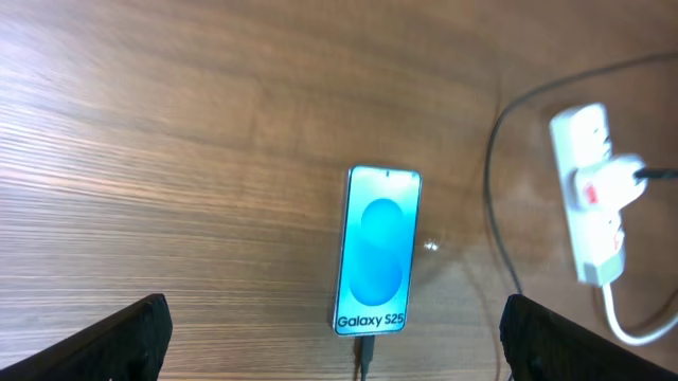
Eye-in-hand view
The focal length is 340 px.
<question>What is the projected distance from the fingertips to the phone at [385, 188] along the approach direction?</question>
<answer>19.8 cm</answer>
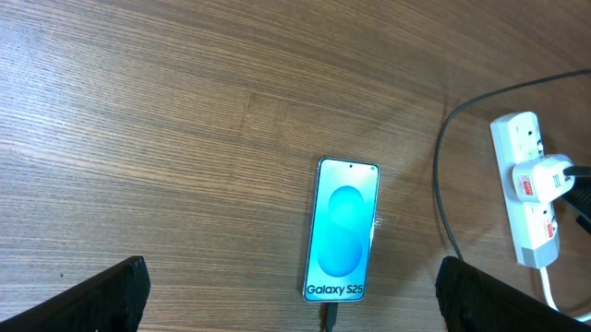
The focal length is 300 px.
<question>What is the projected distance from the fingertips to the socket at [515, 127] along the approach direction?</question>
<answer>28.2 cm</answer>
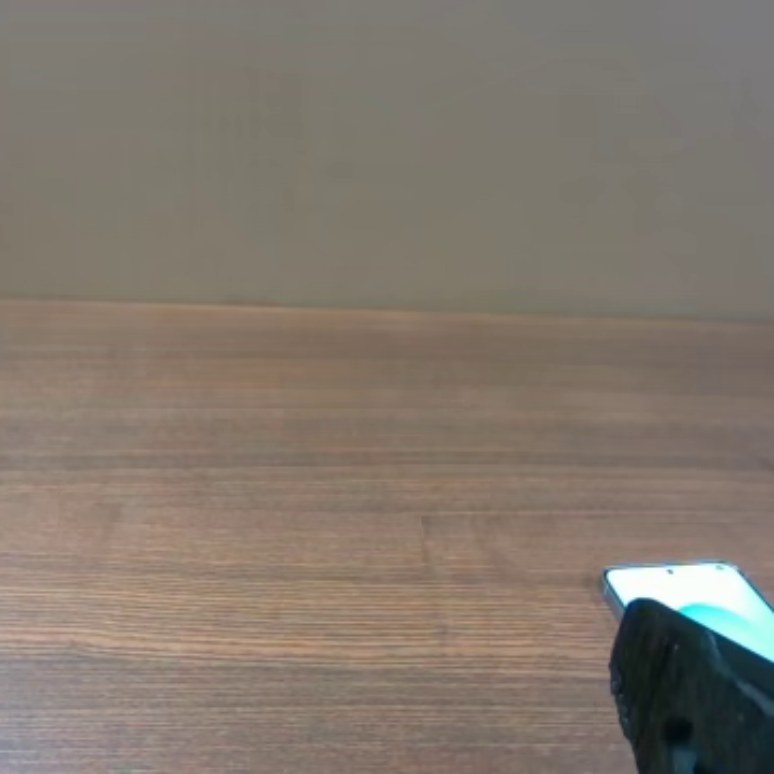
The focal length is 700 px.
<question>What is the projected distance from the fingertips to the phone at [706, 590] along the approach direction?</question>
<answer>18.4 cm</answer>
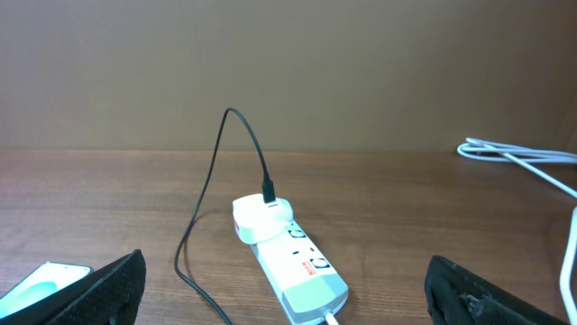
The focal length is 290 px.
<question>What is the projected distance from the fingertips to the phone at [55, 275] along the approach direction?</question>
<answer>16.9 cm</answer>
